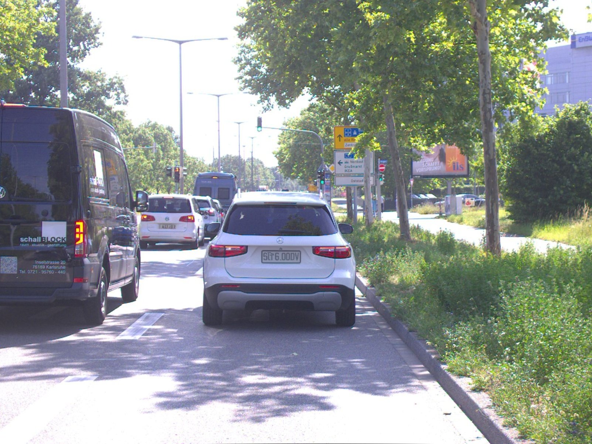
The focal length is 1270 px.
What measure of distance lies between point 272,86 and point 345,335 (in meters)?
49.0

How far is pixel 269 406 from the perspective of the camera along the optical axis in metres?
9.39

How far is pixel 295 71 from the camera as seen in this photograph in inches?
2085

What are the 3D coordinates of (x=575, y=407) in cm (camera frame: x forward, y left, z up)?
(731, -161, -107)

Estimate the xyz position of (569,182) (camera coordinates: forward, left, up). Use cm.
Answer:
(5171, -1118, 158)

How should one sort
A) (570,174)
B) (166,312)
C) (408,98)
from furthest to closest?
(570,174) → (408,98) → (166,312)

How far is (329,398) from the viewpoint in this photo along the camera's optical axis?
989 centimetres

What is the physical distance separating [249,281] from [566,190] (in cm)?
3871

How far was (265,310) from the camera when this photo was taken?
14.3m

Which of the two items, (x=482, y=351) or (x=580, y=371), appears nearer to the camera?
(x=580, y=371)

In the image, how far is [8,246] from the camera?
13.8m

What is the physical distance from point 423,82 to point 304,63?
1814cm

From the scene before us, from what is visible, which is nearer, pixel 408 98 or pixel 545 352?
pixel 545 352

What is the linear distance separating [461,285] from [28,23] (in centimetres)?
3965

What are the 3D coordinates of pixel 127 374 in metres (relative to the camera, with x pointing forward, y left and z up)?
(11.16, 1.48, -1.33)

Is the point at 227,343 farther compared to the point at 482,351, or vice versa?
the point at 227,343

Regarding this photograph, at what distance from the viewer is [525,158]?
2069 inches

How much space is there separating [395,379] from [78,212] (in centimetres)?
462

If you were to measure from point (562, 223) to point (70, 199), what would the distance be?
116 feet

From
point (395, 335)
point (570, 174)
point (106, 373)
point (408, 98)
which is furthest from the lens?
point (570, 174)

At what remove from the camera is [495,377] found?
9524mm

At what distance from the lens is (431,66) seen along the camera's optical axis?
1284 inches

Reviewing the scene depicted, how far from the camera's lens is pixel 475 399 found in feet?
30.0
